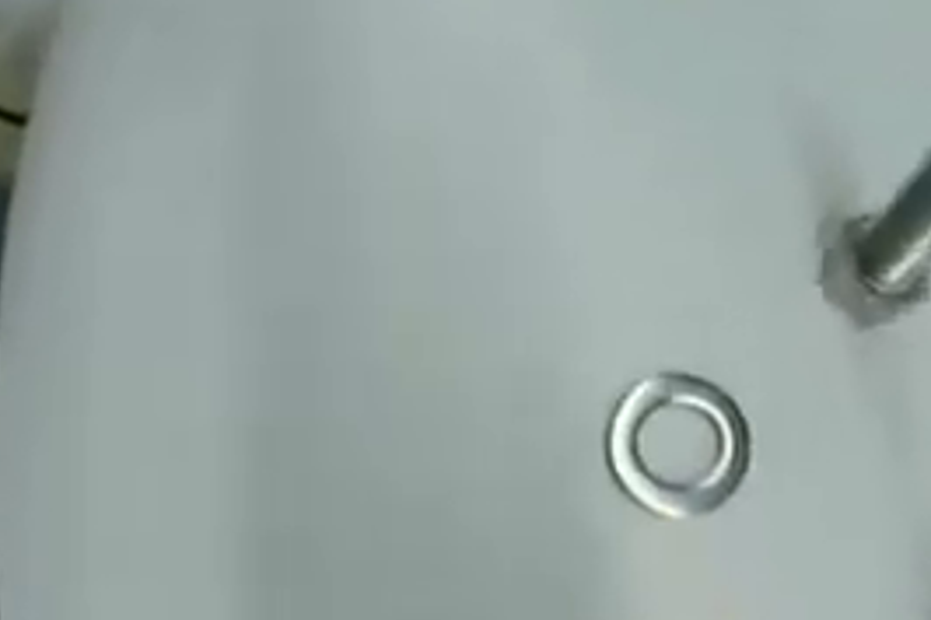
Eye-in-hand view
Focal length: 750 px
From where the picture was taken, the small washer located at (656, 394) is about 18.0 centimetres away.
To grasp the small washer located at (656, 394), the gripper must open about 3.5 centimetres.
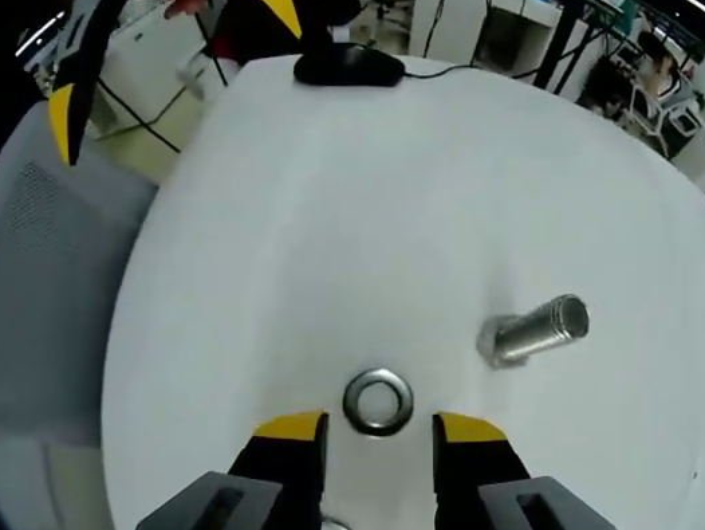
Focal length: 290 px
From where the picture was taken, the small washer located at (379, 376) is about 13.7 centimetres away.
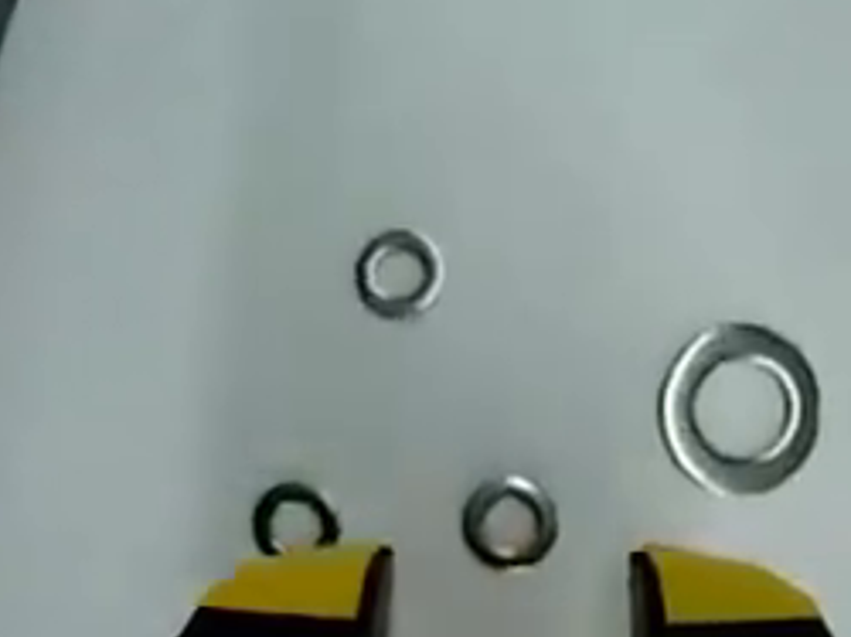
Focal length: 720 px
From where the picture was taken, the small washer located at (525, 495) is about 13.5 centimetres away.
